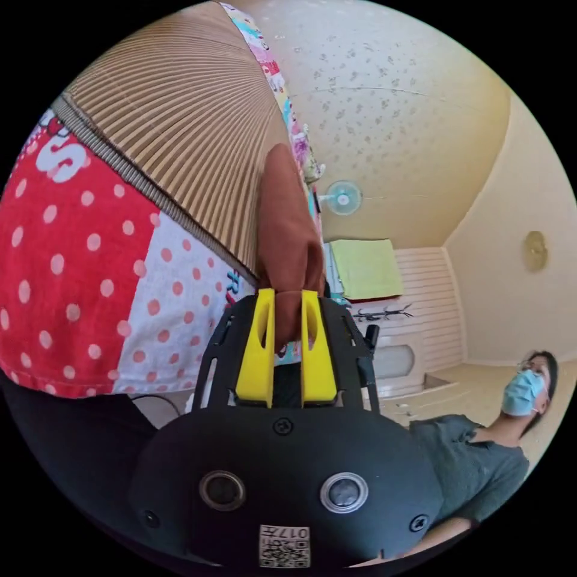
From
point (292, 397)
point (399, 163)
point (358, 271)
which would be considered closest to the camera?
point (292, 397)

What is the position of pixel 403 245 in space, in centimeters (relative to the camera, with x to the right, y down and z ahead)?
(184.5, -80.2, 236.2)

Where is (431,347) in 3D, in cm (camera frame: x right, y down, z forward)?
(203.1, 77.3, 188.8)

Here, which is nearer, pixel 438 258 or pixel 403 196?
pixel 403 196

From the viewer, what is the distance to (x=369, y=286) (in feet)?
6.830

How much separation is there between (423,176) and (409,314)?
1801 millimetres

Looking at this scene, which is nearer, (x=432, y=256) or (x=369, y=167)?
(x=369, y=167)

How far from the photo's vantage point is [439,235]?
1.988m

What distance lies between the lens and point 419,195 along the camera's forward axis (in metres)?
1.411

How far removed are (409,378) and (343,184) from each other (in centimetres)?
253.7

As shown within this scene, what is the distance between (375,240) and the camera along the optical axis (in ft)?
7.437

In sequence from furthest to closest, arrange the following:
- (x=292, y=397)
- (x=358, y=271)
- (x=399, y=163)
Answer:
(x=358, y=271) → (x=399, y=163) → (x=292, y=397)

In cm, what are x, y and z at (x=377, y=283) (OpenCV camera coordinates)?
(115.0, -14.6, 208.6)

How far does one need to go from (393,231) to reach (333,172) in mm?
1299

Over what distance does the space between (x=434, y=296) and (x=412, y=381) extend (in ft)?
4.269

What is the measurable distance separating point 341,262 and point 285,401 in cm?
197.6

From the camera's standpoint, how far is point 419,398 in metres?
1.126

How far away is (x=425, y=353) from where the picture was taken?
1892mm

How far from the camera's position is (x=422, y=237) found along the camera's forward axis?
2117mm

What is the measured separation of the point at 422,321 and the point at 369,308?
870 mm

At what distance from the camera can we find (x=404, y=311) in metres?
2.110

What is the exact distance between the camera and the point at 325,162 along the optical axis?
4.107ft

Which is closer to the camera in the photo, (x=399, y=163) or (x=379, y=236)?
(x=399, y=163)
